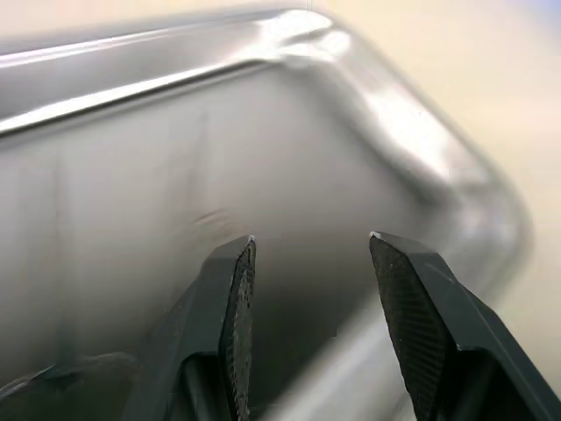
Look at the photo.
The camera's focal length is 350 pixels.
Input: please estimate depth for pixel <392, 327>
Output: ~8.2 centimeters
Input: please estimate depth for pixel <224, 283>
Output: ~6.8 centimeters
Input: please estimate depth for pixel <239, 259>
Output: ~7.7 centimeters
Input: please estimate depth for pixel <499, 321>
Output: ~6.1 centimeters
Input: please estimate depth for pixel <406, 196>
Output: ~21.6 centimeters
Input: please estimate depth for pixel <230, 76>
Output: ~23.6 centimeters
